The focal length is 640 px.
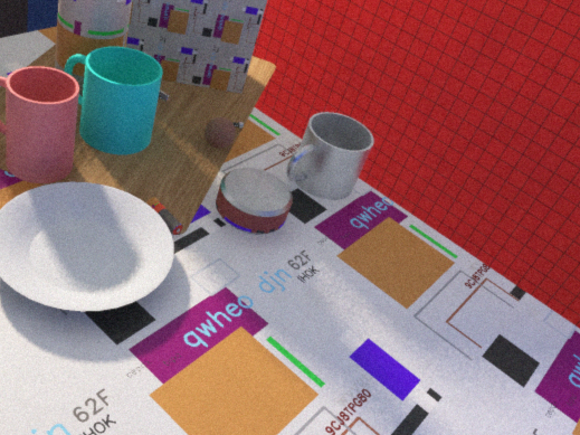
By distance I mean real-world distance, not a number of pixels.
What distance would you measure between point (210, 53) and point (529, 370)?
0.570 meters

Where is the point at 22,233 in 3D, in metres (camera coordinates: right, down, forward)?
(-0.263, 0.016, 0.615)

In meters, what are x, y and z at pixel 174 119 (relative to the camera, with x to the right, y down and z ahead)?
(-0.155, -0.132, 0.855)

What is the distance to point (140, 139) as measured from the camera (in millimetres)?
766

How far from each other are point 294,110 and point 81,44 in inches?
25.37

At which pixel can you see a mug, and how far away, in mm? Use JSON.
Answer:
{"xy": [327, 161], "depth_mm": 781}

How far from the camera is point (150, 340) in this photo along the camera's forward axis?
577mm

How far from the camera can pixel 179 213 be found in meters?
0.717

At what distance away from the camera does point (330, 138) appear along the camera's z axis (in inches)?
33.59

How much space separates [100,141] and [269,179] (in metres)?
0.208

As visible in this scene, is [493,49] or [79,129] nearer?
[79,129]

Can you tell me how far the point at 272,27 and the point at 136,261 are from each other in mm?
809

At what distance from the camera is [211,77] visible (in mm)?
930

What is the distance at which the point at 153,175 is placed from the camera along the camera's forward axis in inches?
29.69

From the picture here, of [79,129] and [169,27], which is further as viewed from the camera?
[169,27]

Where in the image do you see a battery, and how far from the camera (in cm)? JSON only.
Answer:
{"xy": [165, 216], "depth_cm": 68.6}

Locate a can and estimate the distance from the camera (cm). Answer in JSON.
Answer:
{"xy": [254, 200], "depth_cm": 71.6}

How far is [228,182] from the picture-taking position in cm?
72.7

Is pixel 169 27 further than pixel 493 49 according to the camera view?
No

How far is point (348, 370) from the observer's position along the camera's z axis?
620 millimetres
